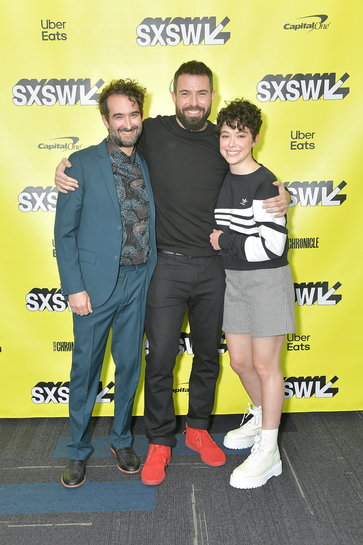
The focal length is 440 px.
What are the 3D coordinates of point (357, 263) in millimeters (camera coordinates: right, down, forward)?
(1068, -54, 2654)

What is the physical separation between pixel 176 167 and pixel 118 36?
884mm

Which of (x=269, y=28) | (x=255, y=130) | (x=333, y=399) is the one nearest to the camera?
(x=255, y=130)

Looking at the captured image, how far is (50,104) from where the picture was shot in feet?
7.95

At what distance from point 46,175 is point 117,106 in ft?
2.50

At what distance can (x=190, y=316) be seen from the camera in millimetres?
2291

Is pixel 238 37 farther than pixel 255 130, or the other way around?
pixel 238 37

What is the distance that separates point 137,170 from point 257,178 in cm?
56

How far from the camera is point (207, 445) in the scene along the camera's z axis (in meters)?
2.34

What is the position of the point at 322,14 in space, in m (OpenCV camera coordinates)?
(0.76, -1.40, 2.37)

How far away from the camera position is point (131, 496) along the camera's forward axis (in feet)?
6.70

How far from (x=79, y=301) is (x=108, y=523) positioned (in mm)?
967

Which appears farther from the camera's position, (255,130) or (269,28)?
(269,28)

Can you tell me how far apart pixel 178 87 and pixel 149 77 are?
1.36 ft

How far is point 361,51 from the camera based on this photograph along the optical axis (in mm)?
2410

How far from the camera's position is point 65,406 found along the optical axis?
277 cm

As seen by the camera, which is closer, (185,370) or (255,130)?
(255,130)

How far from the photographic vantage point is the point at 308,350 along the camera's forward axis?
109 inches

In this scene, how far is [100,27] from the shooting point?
2346 mm

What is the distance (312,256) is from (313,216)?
240 millimetres

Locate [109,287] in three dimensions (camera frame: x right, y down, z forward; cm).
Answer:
(-33, 7, 200)

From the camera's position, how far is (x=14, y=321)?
2.64m

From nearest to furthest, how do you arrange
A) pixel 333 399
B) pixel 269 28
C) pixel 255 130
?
1. pixel 255 130
2. pixel 269 28
3. pixel 333 399
